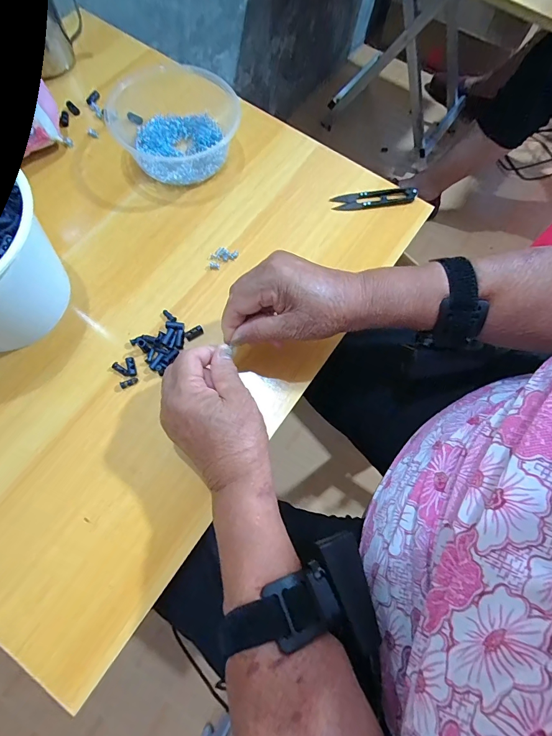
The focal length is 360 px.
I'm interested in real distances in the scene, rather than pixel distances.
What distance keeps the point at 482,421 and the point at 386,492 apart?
9.9cm

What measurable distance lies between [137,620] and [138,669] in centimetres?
58.4

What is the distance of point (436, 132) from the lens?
1.134 m

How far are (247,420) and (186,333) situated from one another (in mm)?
138

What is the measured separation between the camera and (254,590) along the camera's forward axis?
22.2 centimetres

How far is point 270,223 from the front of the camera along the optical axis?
1.352ft

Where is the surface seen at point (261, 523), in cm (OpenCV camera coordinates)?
(-1.0, 10.4, 24.2)

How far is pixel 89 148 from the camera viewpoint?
0.440 m

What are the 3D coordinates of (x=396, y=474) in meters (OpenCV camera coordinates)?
(0.106, 0.094, 0.317)

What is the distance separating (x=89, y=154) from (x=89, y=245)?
13.2cm

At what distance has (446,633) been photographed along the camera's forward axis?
17.5 cm

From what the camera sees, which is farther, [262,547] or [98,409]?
[98,409]

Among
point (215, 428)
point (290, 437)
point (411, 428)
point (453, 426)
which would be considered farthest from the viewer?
point (290, 437)

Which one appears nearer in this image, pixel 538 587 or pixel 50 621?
pixel 538 587

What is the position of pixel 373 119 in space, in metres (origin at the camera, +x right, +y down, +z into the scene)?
(0.300, -0.763, 1.104)

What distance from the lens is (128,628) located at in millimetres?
288

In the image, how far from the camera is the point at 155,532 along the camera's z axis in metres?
0.315

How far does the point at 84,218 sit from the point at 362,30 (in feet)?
4.571

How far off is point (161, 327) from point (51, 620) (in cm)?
26.5

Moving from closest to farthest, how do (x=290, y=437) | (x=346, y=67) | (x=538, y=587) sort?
1. (x=538, y=587)
2. (x=290, y=437)
3. (x=346, y=67)

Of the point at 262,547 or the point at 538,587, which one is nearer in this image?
the point at 538,587

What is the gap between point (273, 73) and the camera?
0.945m

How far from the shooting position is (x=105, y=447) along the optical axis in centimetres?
33.5
